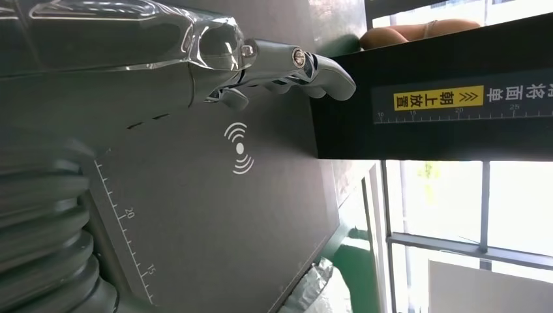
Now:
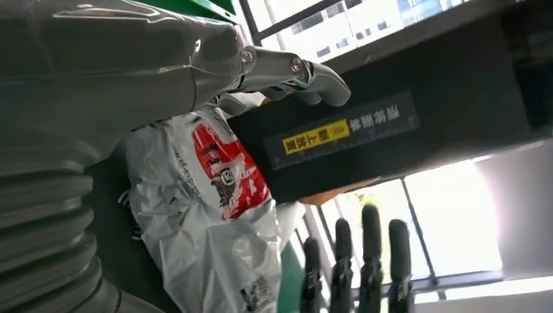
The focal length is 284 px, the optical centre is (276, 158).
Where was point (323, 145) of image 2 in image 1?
[443, 110]
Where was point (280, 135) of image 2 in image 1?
[392, 87]
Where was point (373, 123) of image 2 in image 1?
[521, 97]
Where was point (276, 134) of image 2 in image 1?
[387, 85]
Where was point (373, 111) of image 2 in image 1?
[527, 84]
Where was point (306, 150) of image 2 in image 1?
[420, 111]
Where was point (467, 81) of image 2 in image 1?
out of view
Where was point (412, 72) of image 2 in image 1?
out of view
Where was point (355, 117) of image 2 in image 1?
[497, 86]
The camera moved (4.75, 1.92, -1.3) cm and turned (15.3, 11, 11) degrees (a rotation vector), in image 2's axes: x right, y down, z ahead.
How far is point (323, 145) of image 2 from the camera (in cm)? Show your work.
Same point in image 1: (443, 110)
Lens distortion: small
With the camera's turn undone = (443, 110) rotated by (-15.3, -11, -11) degrees = (370, 164)
Parallax in x = 370 - 323 = 47 px
Pixels from centre = 370 - 276 = 94 px
Depth = (focal length * move right - pixels from centre * move ahead) / parallax = (284 * 4.75 - 94 * (-1.3)) / 47 = (1349 - (-122.2)) / 47 = 1471.2 / 47 = 31.3 cm
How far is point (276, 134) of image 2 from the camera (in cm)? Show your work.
Same point in image 1: (387, 85)
Lens distortion: small
With the camera's turn undone = (387, 85) rotated by (-15.3, -11, -11) degrees = (318, 151)
Parallax in x = 318 - 276 = 42 px
Pixels from centre = 318 - 276 = 42 px
Depth = (focal length * move right - pixels from centre * move ahead) / parallax = (284 * 4.75 - 42 * (-1.3)) / 42 = (1349 - (-54.6)) / 42 = 1403.6 / 42 = 33.4 cm
